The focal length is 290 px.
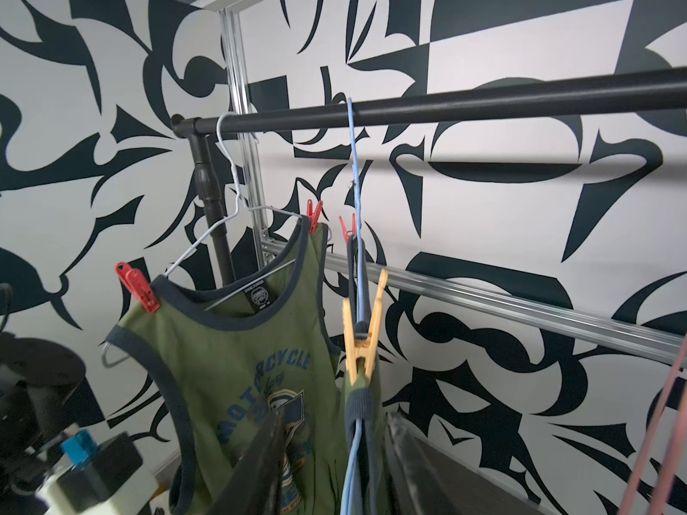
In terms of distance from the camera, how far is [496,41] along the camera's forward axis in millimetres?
405

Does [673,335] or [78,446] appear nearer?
[78,446]

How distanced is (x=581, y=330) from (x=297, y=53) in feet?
2.27

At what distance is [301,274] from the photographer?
0.48m

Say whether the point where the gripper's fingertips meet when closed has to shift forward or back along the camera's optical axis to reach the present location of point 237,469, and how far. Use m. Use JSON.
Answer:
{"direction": "back", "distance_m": 0.027}

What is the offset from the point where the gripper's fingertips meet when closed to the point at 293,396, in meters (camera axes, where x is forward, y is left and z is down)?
(0.429, 0.091, 0.185)

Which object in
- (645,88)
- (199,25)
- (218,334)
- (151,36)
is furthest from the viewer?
(199,25)

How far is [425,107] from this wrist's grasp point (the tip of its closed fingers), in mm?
208

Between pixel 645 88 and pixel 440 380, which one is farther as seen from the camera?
pixel 440 380

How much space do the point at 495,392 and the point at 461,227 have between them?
334 mm

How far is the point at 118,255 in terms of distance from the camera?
0.58m

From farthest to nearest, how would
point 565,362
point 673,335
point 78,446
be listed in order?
point 565,362 → point 673,335 → point 78,446

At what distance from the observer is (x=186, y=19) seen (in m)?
0.60

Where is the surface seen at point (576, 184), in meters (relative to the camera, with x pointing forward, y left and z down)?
(0.407, -0.328, -0.095)

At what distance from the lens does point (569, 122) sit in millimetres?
389

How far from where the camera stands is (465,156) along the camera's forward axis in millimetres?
477

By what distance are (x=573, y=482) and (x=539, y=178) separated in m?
0.55

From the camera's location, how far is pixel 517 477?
0.62 m

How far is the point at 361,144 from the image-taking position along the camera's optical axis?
1.897ft

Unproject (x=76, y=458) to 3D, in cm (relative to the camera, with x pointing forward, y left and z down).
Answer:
(18.3, 17.1, 12.0)

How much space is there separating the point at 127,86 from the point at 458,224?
0.66 metres

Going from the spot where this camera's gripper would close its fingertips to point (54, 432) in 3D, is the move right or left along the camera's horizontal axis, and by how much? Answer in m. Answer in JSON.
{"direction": "left", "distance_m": 0.209}

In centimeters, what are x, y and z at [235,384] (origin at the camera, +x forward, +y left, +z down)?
(39.1, 14.8, 16.1)

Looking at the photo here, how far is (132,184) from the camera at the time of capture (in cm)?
57.8

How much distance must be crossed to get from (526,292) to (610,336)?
119 millimetres

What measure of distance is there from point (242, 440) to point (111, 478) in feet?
0.86

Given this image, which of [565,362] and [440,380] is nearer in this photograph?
[565,362]
